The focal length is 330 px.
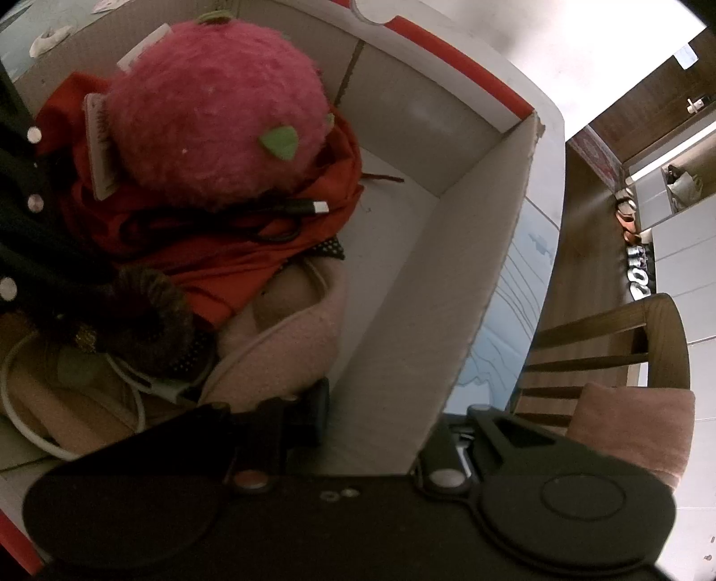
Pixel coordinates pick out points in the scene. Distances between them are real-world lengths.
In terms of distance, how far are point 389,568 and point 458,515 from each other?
0.057 feet

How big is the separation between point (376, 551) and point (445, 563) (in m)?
0.011

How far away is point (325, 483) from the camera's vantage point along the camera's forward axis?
0.193 ft

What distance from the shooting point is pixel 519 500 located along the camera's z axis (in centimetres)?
5.0

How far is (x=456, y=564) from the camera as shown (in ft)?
0.123

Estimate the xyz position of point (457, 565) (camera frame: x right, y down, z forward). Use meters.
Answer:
(0.014, 0.038, 0.037)

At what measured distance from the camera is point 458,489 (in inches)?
2.24

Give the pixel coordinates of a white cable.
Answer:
(27, 429)

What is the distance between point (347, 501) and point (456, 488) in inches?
0.84

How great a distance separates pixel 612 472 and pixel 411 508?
0.163ft

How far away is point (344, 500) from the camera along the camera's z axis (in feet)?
0.177

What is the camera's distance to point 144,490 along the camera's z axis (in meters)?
0.047

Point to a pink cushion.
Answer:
(635, 424)

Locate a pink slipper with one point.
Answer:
(286, 339)

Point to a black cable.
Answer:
(286, 209)

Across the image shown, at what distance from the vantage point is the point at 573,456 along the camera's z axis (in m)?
0.064

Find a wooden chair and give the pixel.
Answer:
[666, 343]

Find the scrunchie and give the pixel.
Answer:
(151, 326)

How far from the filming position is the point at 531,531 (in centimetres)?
4.1

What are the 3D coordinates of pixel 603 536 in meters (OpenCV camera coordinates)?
(0.040, 0.038, 0.035)
